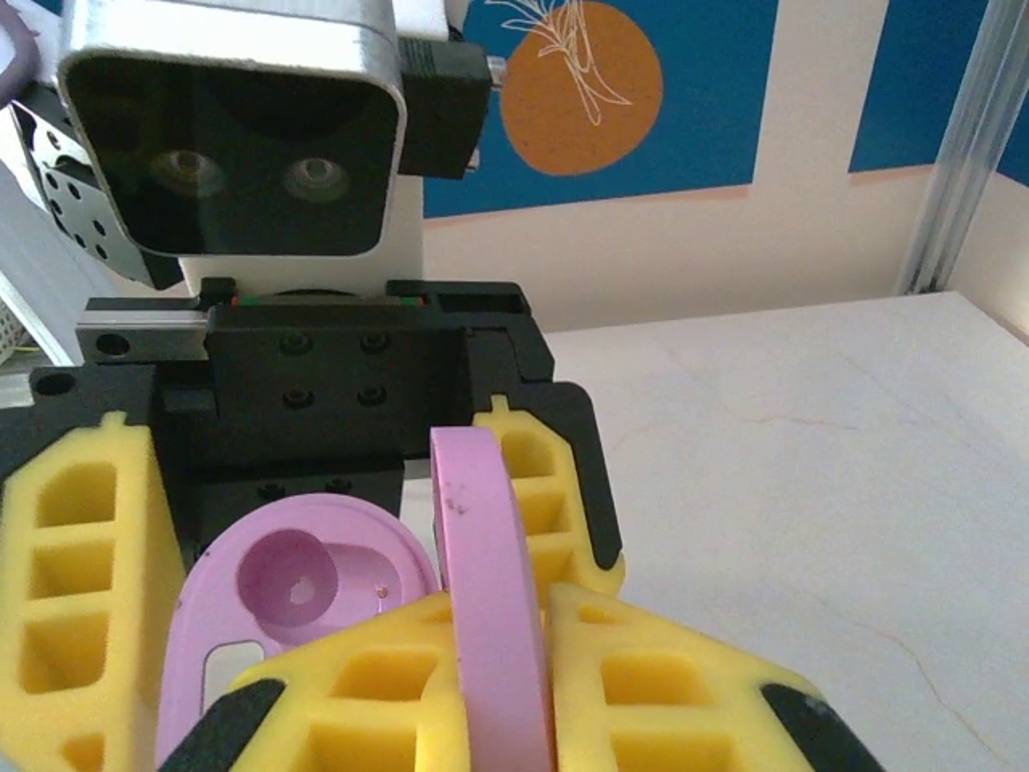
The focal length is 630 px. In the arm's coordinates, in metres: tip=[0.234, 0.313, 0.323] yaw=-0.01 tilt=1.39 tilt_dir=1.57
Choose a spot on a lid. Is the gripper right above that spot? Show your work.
Lid: pixel (489, 595)
Spot straight below the gripper: (520, 612)
Error right in the picture ≈ -0.002 m
Error up in the picture ≈ -0.016 m (measured in the arm's xy plane; from this camera angle, the point appears above the landing spot)
Picture right, in the arm's axes = (cos(yaw), sin(yaw)) = (cos(-0.01), sin(-0.01)) = (1.000, -0.010)
Picture up, in the arm's axes = (-sin(yaw), cos(yaw)) = (0.010, 1.000)
Move = error right · picture right + error up · picture up = -0.002 · (1.000, -0.010) + (-0.016) · (0.010, 1.000) = (-0.002, -0.016) m
New position = tip + move = (0.234, 0.313) + (-0.002, -0.016) = (0.232, 0.297) m
Length of the move = √((-0.002)² + (-0.016)²) = 0.016 m
Lined up (within 0.02 m)? 0.016 < 0.02, so yes
